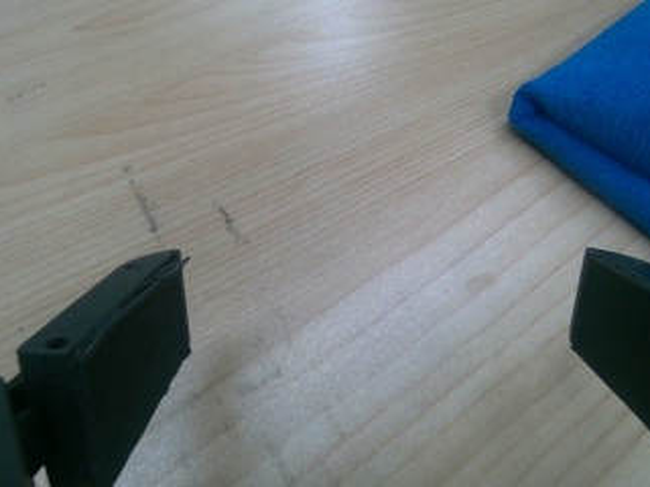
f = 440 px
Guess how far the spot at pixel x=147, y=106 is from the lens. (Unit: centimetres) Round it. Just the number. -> 16
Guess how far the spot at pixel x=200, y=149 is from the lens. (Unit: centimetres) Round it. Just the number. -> 15
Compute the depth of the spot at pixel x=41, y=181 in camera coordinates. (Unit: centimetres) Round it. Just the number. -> 15
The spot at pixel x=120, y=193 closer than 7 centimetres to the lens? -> No.
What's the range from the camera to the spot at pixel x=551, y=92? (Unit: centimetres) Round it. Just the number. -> 14
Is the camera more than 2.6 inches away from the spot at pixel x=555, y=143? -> Yes.
